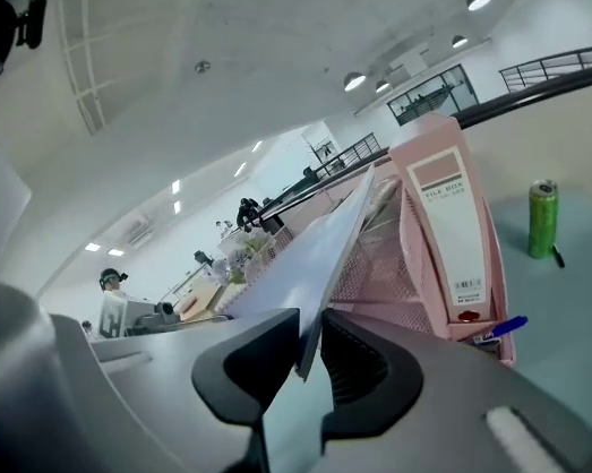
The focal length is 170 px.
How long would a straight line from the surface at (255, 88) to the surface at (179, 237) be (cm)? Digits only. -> 517.5
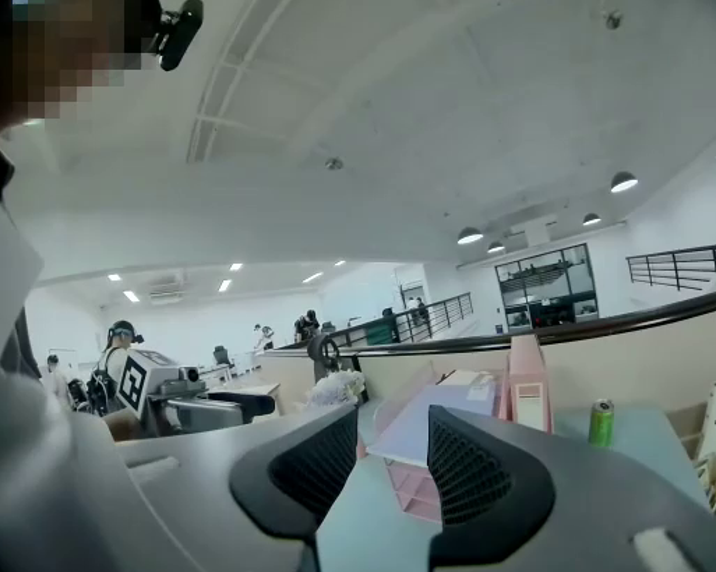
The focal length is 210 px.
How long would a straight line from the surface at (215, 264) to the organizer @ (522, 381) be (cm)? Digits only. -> 291.8
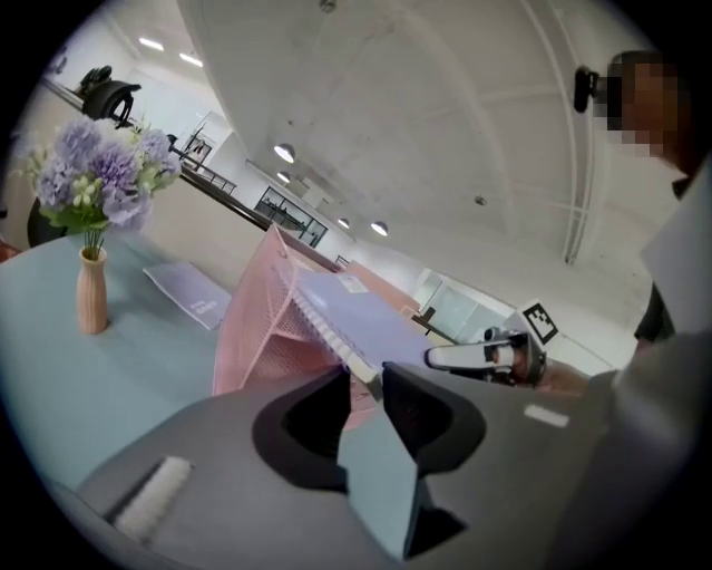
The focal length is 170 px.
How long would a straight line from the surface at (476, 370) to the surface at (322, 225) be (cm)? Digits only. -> 723.4
